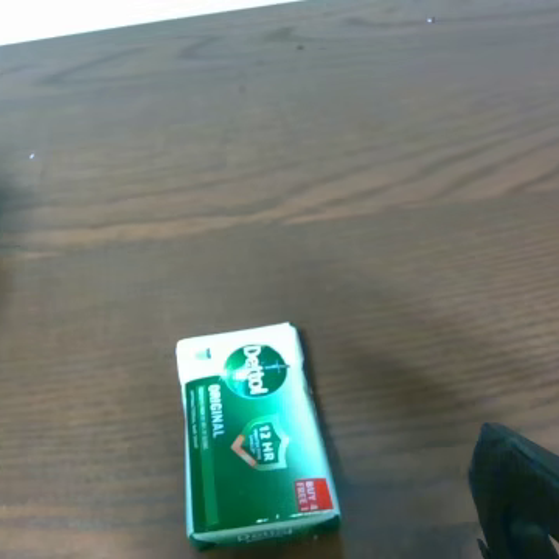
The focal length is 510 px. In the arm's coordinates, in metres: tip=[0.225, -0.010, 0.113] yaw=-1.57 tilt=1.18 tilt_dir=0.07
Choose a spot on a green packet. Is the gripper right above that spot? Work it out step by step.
Green packet: at (260, 482)
Spot straight below the gripper: below the image
Offset right in the image ≈ 0.000 m
Offset up in the image ≈ 0.032 m
Image right, in the arm's axes = (cos(yaw), sin(yaw)) = (cos(-1.57), sin(-1.57)) = (0.001, -1.000)
Image up, in the arm's axes = (-sin(yaw), cos(yaw)) = (1.000, 0.001)
Move = offset right × image right + offset up × image up = 0.000 × (0.001, -1.000) + 0.032 × (1.000, 0.001) = (0.032, 0.000) m
Target = tip + move = (0.225, -0.010) + (0.032, 0.000) = (0.257, -0.010) m
Length of the move = √(0.032² + 0.000²) = 0.032 m
Lined up (within 0.02 m)? 0.032 ≥ 0.02, so no
